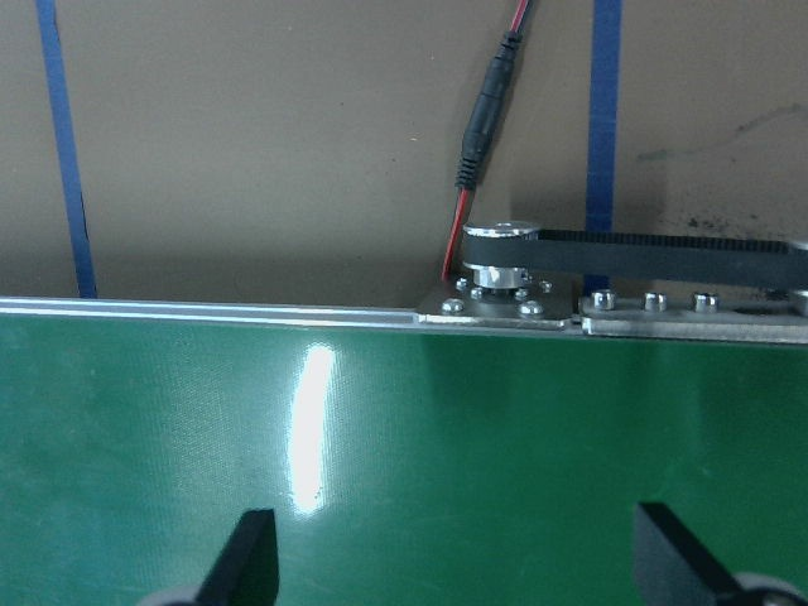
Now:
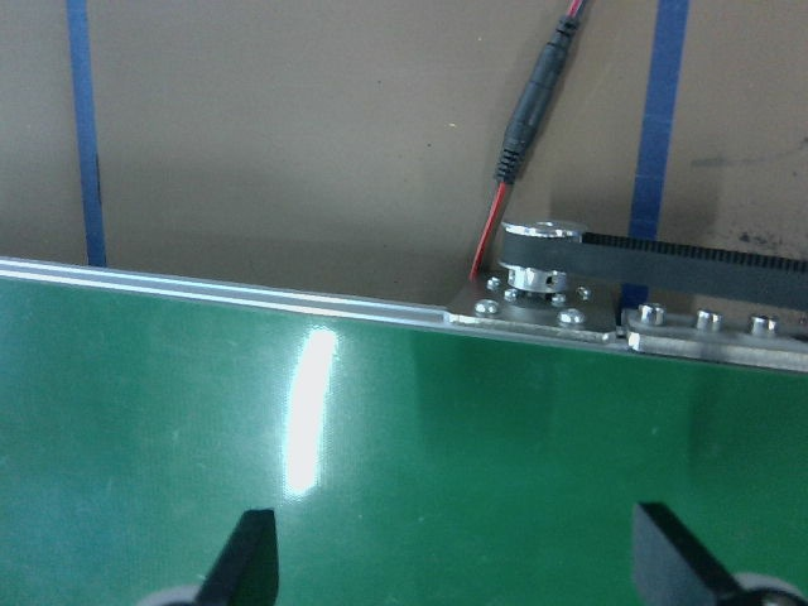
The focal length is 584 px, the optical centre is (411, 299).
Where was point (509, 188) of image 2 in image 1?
[471, 194]
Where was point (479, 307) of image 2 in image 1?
[445, 306]
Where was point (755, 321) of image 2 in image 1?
[698, 298]
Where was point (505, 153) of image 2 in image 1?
[464, 162]
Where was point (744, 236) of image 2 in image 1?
[692, 222]
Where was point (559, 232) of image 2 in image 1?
[516, 231]
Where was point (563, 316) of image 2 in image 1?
[523, 308]
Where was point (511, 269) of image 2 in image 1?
[476, 269]
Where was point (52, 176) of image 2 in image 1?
[39, 215]
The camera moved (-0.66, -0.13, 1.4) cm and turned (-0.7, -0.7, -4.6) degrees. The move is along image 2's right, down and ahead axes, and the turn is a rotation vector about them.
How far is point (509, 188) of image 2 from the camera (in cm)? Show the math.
In image 1: (471, 194)
Lens distortion: small
Without the rotation = (471, 194) rotated by (0.7, 0.7, 4.6) degrees = (487, 192)
Disparity in x = 487 - 509 = -22 px
Pixels from centre = 487 - 411 = 76 px
Depth = (focal length * move right - pixels from centre * move ahead) / disparity = (584 * (-0.66) - 76 * 1.4) / (-22) = (-385.44 - 106.4) / (-22) = -491.84 / (-22) = 22.4 cm
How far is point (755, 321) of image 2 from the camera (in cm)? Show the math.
In image 1: (698, 298)
Lens distortion: small
Without the rotation = (698, 298) rotated by (0.7, 0.7, 4.6) degrees = (706, 314)
Disparity in x = 706 - 755 = -49 px
Pixels from centre = 706 - 411 = 295 px
Depth = (focal length * move right - pixels from centre * move ahead) / disparity = (584 * (-0.66) - 295 * 1.4) / (-49) = (-385.44 - 413) / (-49) = -798.44 / (-49) = 16.3 cm
